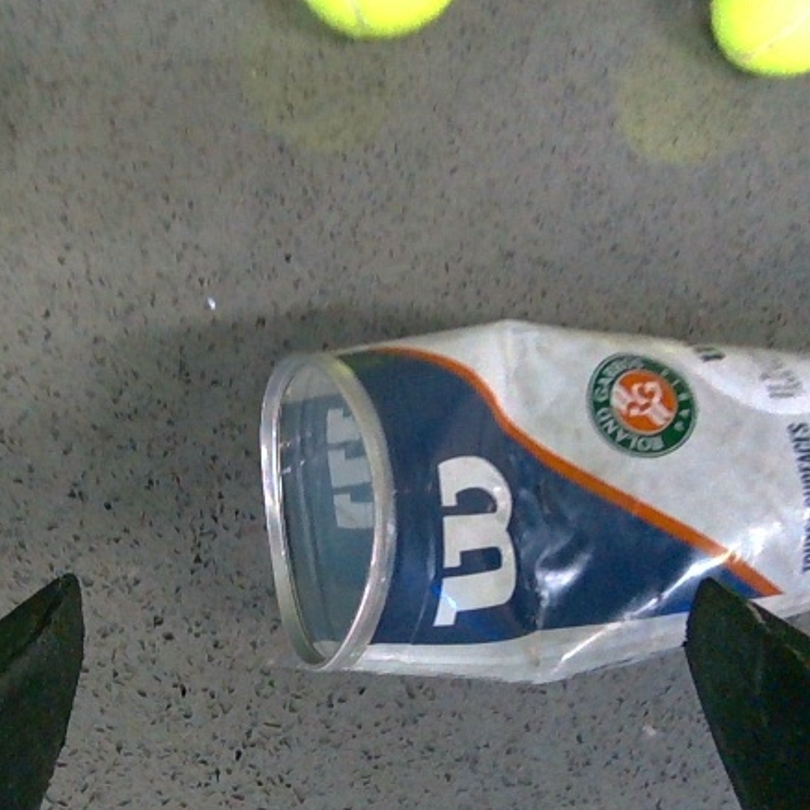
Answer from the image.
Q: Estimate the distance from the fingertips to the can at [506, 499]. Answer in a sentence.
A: The separation between the fingertips and the can at [506, 499] measures 78 mm.
